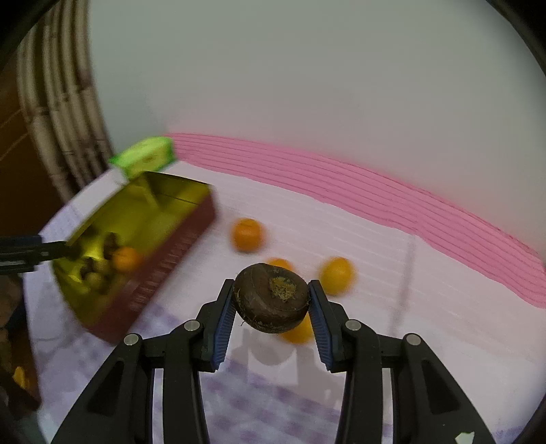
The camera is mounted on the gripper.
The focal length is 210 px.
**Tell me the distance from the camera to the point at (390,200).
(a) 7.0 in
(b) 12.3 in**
b

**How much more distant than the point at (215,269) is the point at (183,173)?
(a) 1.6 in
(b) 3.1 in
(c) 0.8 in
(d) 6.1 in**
d

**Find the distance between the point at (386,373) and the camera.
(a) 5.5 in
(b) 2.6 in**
a

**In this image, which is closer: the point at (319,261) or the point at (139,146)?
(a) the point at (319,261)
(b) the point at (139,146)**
a

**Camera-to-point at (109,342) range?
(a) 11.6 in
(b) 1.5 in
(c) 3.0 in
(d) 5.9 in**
d

